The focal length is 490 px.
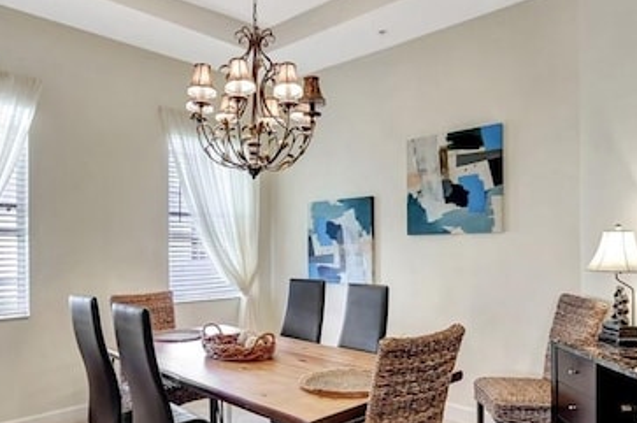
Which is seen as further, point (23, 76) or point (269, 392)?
point (23, 76)

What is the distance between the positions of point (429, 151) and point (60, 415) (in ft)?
11.4

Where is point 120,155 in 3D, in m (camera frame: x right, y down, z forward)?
(-1.62, -0.44, 4.04)

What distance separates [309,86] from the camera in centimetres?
253

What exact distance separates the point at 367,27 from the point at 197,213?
7.00 ft

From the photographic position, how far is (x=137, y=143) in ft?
13.6

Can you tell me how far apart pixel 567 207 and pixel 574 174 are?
22cm

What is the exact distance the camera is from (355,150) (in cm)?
454

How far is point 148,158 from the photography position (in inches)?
166

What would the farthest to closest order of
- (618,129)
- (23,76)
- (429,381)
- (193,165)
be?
(193,165) > (23,76) > (618,129) > (429,381)

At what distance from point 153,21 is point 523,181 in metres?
2.92

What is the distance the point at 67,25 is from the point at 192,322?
8.52 feet

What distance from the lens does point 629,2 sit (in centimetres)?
294

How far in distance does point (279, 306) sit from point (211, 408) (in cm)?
200

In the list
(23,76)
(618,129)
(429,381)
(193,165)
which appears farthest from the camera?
(193,165)

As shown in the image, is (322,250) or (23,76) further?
(322,250)

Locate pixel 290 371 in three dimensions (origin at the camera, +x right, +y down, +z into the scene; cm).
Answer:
(-14, 77, 230)

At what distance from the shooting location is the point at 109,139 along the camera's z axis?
157 inches

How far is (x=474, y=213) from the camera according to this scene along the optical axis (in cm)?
368

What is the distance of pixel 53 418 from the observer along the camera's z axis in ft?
11.4

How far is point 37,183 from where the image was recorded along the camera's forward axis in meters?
3.54

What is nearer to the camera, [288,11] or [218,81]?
[288,11]

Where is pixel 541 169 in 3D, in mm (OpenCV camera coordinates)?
(1516, -273, 3426)
